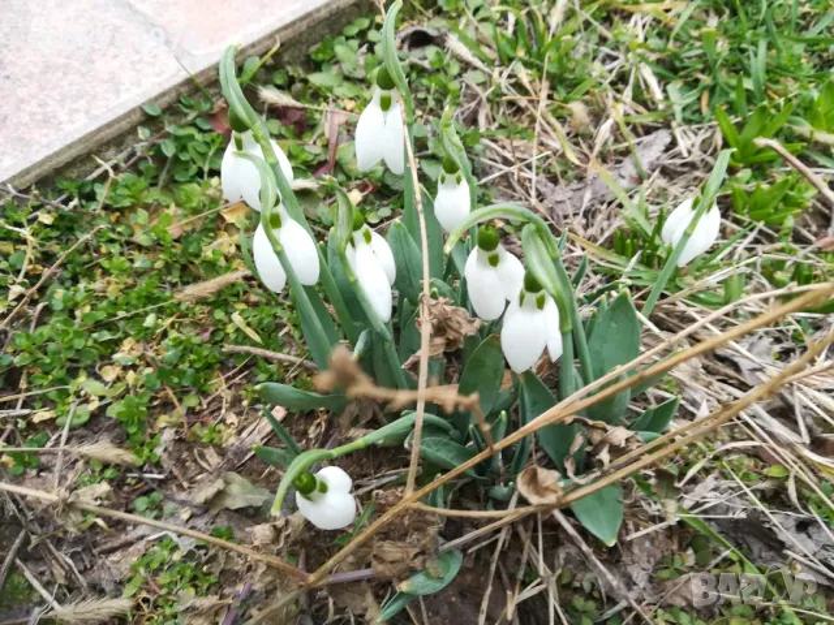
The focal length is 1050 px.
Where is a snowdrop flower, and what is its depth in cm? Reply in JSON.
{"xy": [372, 266], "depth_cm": 29.9}
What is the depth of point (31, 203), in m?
0.442
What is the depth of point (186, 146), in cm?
47.0
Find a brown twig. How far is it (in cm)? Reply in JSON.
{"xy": [425, 318], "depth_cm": 28.9}
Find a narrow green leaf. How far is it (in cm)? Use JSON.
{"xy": [614, 352], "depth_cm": 32.8}
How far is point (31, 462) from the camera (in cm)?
38.3
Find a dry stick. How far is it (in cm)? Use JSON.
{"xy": [654, 457], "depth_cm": 27.2}
